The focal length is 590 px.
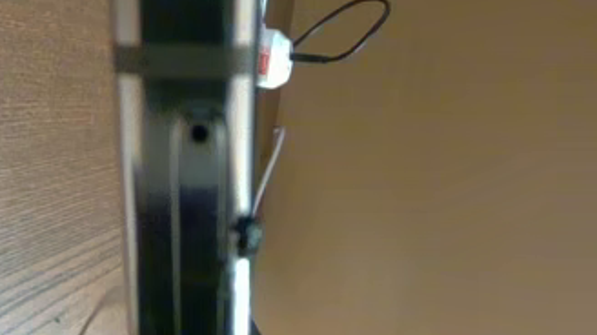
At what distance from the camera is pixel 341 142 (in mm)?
911

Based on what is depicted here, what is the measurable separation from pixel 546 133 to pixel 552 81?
73 mm

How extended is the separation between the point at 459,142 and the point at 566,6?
23.5 cm

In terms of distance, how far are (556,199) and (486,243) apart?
109 millimetres

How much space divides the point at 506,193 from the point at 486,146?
0.07 m

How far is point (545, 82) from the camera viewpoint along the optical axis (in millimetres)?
870

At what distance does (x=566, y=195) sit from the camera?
0.88 m

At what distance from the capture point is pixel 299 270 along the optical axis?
36.60 inches

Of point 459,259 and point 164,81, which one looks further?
point 459,259

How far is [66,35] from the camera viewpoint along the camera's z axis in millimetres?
255

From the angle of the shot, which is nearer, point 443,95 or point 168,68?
point 168,68

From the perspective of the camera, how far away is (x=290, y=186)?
36.48 inches

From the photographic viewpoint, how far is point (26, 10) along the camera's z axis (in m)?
0.22

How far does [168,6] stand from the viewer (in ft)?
0.16

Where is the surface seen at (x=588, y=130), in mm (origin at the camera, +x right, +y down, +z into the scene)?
(389, -53, 867)

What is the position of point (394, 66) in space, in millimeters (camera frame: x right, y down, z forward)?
(137, -150, 896)

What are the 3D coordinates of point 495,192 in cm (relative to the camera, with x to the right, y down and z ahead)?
(27.2, 3.3, 88.4)

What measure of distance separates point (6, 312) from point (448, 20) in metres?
0.77

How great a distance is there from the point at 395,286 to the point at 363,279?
0.05 m

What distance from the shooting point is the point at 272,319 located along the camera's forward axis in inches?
37.04

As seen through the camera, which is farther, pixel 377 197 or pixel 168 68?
pixel 377 197
